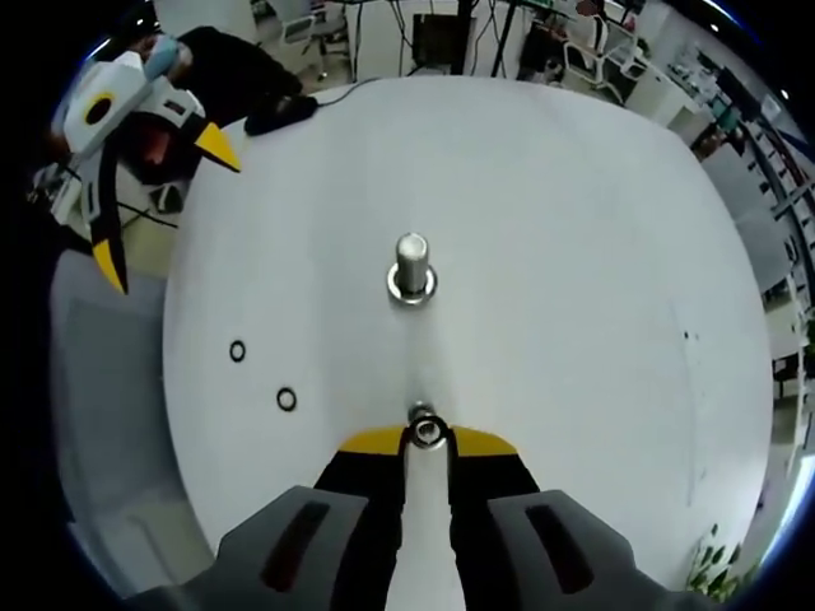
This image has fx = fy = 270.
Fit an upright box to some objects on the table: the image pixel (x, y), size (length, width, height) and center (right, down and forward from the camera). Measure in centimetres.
silver metal cylinder: [411, 250]; [2.0, 1.8, 6.6]; [0.3, -2.0, 17.6] cm

